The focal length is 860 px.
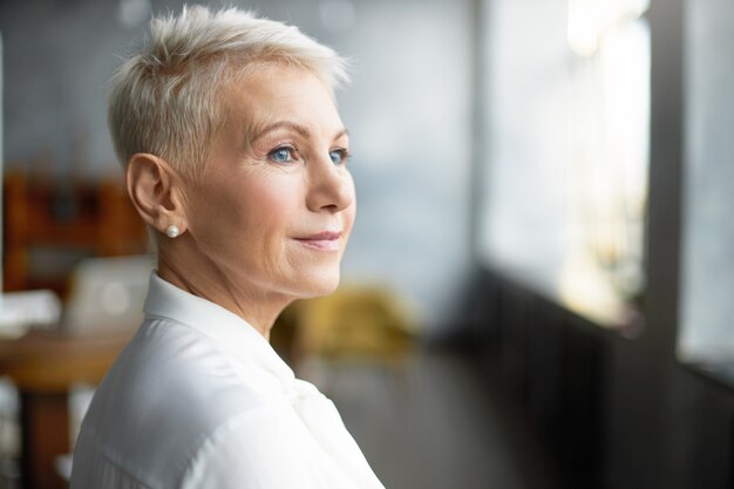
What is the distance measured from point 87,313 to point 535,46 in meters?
4.96

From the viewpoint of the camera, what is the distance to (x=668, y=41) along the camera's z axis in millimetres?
3199

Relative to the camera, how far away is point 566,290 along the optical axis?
5.77 metres

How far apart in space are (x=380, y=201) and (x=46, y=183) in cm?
316

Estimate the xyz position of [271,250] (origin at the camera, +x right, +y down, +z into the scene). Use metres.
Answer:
(-0.09, 0.01, 0.81)

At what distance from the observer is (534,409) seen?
5836 mm

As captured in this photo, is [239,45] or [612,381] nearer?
[239,45]

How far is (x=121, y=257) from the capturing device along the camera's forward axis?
7867 millimetres

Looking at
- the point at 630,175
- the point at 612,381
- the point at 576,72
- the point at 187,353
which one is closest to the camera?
the point at 187,353

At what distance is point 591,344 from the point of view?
453 cm

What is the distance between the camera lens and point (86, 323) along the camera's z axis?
3668 mm

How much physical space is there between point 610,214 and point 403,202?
11.3 ft

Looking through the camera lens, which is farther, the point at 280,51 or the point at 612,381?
the point at 612,381

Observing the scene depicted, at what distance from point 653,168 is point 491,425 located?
8.87 feet

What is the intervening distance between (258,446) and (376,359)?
5.41 m

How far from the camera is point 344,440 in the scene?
30.9 inches

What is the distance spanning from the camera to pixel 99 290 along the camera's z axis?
3654mm

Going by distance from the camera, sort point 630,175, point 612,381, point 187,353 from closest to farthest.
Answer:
point 187,353 → point 612,381 → point 630,175

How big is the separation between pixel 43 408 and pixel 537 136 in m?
4.94

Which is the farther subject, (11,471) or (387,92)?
(387,92)

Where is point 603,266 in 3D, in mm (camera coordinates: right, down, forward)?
(1470, 139, 5344)

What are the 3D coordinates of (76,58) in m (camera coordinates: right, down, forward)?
(-2.76, -1.77, 8.16)

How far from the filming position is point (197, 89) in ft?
2.63
